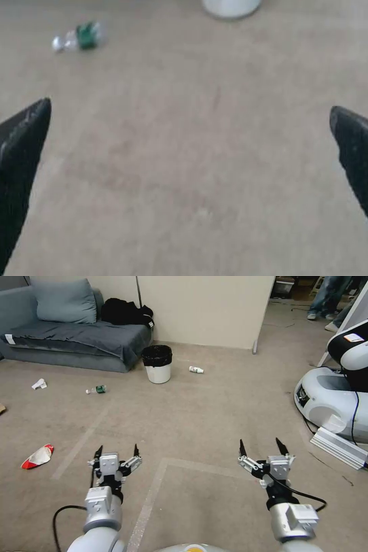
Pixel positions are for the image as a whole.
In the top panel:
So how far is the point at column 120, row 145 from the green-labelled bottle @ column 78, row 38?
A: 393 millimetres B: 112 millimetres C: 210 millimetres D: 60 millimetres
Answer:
A
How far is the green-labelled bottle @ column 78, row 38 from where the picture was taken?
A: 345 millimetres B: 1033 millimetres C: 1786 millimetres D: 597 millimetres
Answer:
B
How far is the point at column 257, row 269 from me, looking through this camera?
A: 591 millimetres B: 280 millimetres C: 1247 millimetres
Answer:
A
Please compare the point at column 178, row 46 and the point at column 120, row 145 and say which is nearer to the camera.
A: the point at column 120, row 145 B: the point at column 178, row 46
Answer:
A
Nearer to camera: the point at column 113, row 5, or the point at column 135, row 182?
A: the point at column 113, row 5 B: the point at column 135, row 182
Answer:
B
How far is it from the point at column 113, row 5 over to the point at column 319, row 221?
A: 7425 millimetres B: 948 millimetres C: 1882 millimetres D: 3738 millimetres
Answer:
B
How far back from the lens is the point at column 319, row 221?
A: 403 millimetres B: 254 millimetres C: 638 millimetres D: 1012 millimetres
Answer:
C
